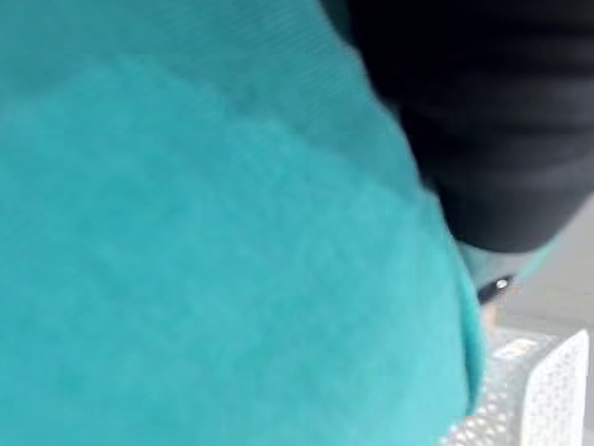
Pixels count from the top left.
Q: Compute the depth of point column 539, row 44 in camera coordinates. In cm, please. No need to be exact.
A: 5 centimeters
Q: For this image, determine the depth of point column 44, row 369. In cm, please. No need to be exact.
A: 6 centimeters
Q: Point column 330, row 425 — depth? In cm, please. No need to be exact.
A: 7 centimeters
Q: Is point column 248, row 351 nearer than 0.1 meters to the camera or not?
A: yep
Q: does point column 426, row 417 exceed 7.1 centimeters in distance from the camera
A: yep
